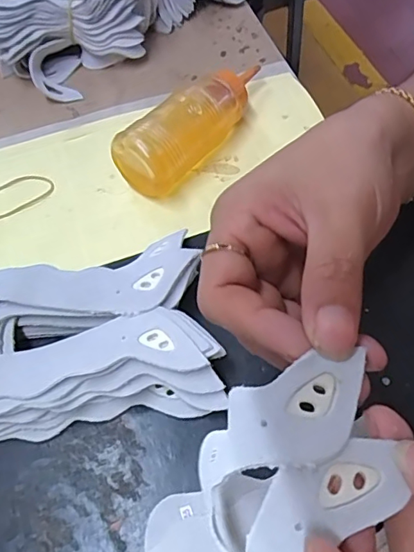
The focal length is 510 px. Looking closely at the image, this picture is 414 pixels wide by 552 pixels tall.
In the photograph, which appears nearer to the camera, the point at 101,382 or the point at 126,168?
the point at 101,382

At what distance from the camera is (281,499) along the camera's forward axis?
141 mm

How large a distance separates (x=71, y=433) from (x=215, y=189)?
191mm

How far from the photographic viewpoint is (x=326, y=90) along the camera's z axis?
152.5 cm

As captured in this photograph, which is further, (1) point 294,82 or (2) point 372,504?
(1) point 294,82

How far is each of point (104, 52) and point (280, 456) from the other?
394 mm

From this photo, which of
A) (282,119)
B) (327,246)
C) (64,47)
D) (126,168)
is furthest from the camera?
(64,47)

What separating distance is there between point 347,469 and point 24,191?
31.5cm

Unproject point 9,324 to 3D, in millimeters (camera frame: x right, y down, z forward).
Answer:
(-105, 25, 282)

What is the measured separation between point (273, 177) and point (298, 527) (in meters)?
0.12

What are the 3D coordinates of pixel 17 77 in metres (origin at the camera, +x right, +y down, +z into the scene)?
(-0.167, -0.175, 0.449)

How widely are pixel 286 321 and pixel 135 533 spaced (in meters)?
0.14

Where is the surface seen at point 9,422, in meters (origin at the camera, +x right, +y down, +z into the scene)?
(-0.096, 0.071, 0.261)

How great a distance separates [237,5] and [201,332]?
37.1cm

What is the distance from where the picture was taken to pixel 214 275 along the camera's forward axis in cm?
18.3

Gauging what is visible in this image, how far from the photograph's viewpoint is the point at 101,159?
392 millimetres

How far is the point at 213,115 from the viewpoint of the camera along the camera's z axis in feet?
1.23

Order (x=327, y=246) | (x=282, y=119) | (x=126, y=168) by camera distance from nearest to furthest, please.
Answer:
(x=327, y=246) < (x=126, y=168) < (x=282, y=119)

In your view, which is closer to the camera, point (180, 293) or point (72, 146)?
point (180, 293)

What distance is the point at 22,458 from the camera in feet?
0.87

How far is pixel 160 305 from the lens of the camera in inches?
10.61

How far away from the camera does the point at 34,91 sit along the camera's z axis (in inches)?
17.06

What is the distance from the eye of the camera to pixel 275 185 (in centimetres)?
19.1
